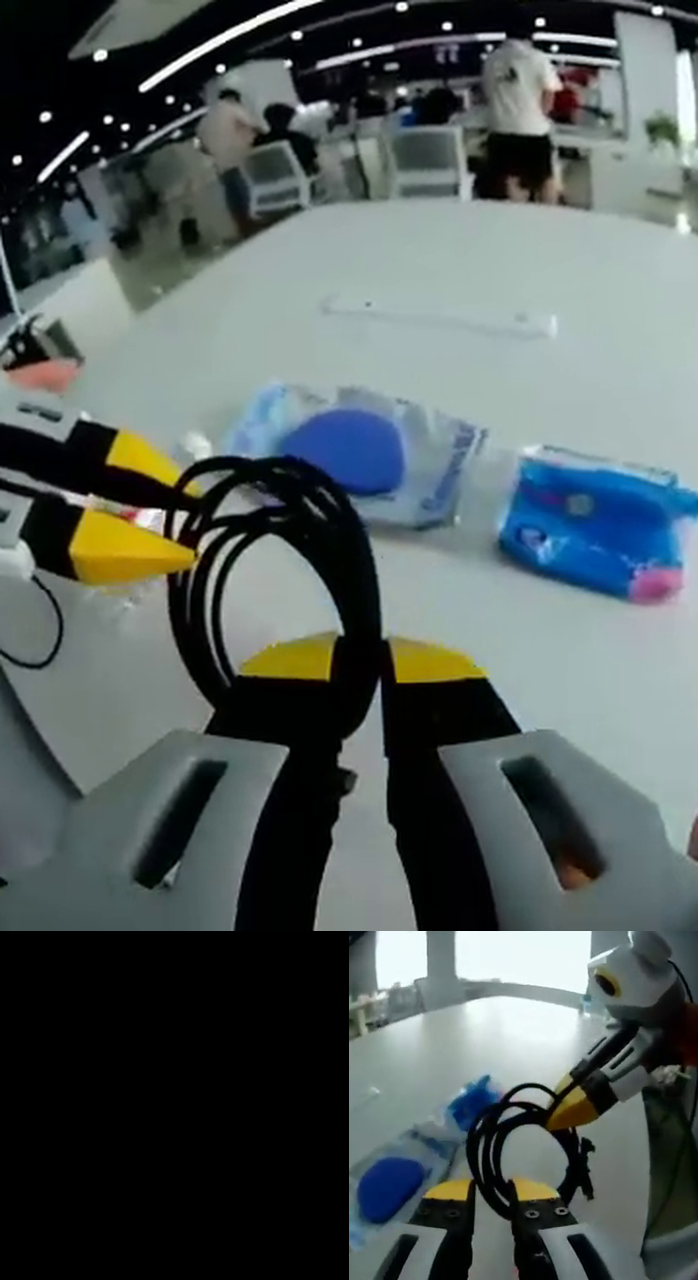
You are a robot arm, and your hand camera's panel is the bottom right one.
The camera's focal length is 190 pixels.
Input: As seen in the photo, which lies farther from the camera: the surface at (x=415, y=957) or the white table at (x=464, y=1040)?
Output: the surface at (x=415, y=957)
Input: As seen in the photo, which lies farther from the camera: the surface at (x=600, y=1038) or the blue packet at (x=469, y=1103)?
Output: the blue packet at (x=469, y=1103)
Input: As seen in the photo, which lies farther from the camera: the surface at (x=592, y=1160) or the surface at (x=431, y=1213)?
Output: the surface at (x=592, y=1160)
